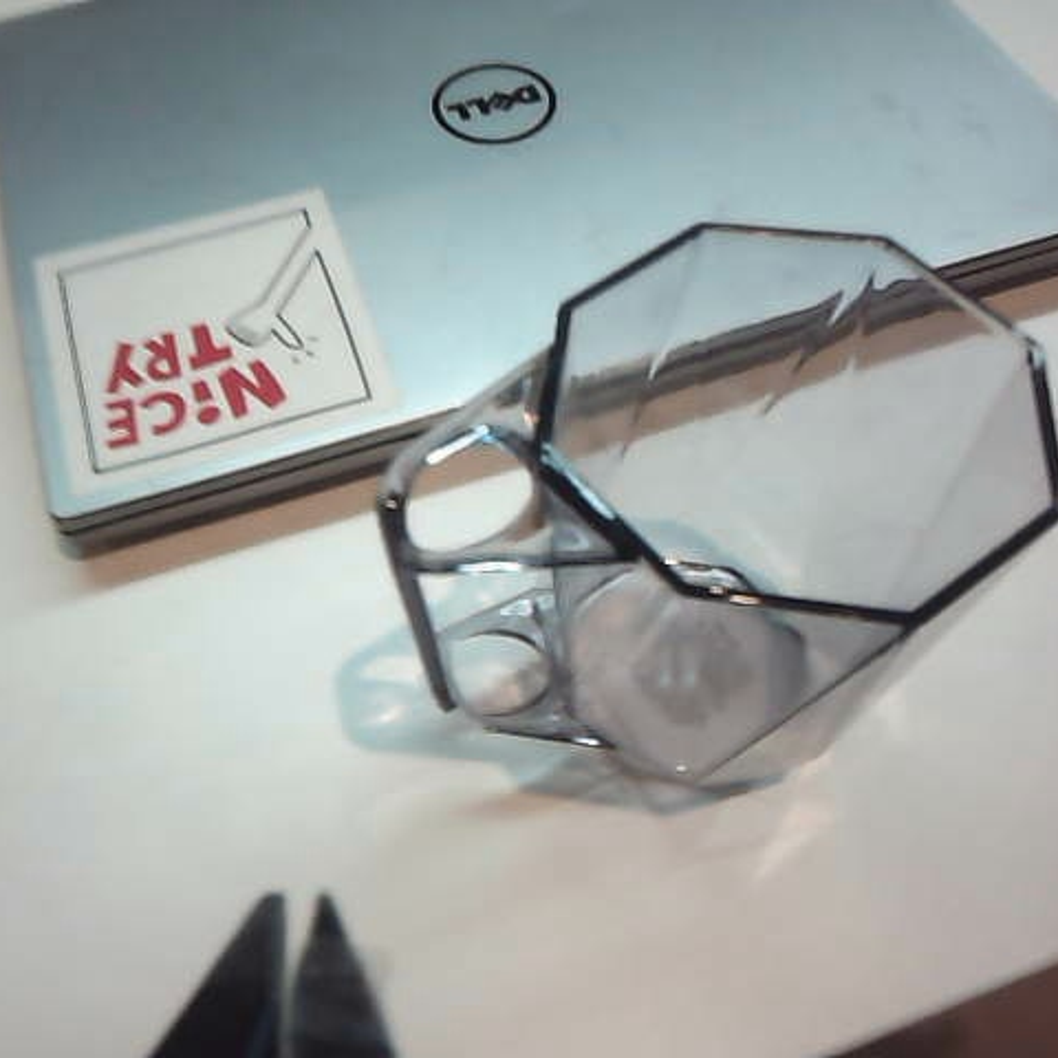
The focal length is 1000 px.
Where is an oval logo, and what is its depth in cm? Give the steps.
Pixel: (492, 100)
Opposite edges: (433, 103), (554, 103)
Span in the image = 554 - 433 = 121 px
Actual span ≈ 3.9 cm
Distance from the camera = focal length × actual span / span in the image = 1000 × 3.9 / 121 = 32.2 cm
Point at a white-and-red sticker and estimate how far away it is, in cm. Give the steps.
Pixel: (212, 331)
Opposite edges: (53, 378), (359, 301)
Span in the image = √((359 - 53)² + (378 - 301)²) = 316 px
Actual span ≈ 8.8 cm
Distance from the camera = focal length × actual span / span in the image = 1000 × 8.8 / 316 = 27.8 cm
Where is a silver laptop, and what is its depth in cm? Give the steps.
Pixel: (300, 219)
Opposite edges: (15, 288), (1033, 84)
Span in the image = √((1033 - 15)² + (288 - 84)²) = 1038 px
Actual span ≈ 32.0 cm
Distance from the camera = focal length × actual span / span in the image = 1000 × 32.0 / 1038 = 30.8 cm
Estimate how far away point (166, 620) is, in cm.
26.0
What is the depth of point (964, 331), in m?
0.168
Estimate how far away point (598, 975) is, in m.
0.210
